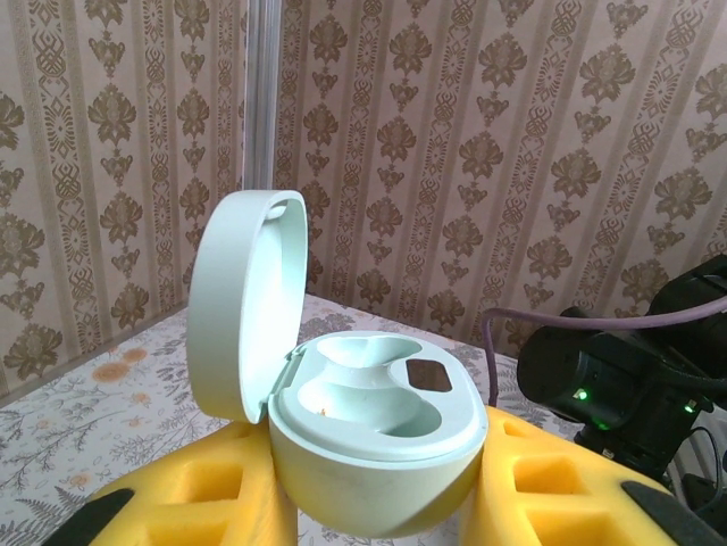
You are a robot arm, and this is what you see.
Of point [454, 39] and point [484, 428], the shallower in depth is point [484, 428].
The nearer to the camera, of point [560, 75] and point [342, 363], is point [342, 363].
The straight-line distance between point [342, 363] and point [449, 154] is 0.654 meters.
